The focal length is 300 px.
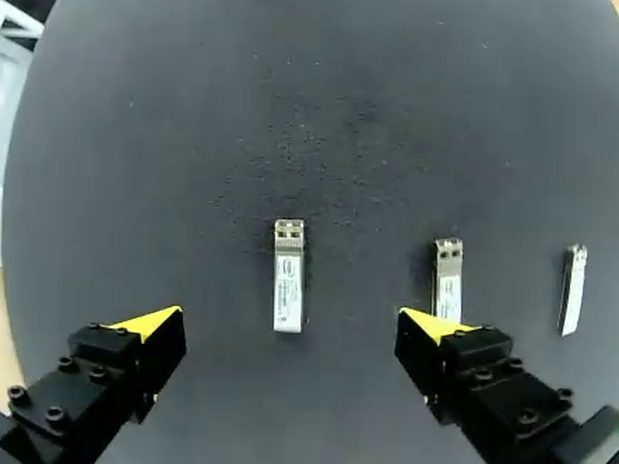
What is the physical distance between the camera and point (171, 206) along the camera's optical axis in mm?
154

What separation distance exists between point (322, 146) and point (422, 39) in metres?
0.093

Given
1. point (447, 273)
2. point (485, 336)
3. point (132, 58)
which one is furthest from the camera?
point (132, 58)

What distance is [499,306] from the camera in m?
0.139

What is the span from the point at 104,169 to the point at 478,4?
0.283 metres

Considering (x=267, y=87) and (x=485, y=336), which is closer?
(x=485, y=336)

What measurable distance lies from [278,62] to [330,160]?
6.6 cm

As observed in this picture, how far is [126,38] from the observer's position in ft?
0.510

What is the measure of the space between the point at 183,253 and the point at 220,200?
37 mm

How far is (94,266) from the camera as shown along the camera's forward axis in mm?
159

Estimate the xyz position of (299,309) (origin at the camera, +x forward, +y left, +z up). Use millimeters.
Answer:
(143, 5, -39)

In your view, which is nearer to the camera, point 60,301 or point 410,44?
point 410,44

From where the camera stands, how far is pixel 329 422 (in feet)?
0.482

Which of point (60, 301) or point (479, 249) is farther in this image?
point (60, 301)

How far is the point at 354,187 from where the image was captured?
0.145 m

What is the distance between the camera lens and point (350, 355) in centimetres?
14.7

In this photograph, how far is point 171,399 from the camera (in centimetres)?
15.5

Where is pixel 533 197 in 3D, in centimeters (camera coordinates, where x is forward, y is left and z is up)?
(13.6, -13.2, 1.6)

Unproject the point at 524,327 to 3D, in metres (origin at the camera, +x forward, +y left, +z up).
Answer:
(0.138, -0.132, -0.062)

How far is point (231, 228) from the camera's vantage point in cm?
15.1

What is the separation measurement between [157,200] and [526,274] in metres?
0.221

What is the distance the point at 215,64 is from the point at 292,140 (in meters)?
0.071

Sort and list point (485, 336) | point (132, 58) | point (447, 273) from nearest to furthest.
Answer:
point (485, 336)
point (447, 273)
point (132, 58)
